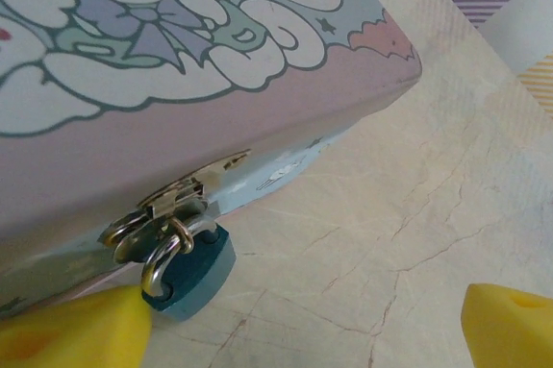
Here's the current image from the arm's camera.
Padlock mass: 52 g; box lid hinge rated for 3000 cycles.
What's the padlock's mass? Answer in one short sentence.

The padlock's mass is 52 g.

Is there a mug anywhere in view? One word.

No

Is the hasp seen at (x=183, y=194) on the left or right of the gripper as seen in the photo?

left

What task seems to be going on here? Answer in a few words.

Handling a padlocked box

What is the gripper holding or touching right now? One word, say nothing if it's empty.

Nothing

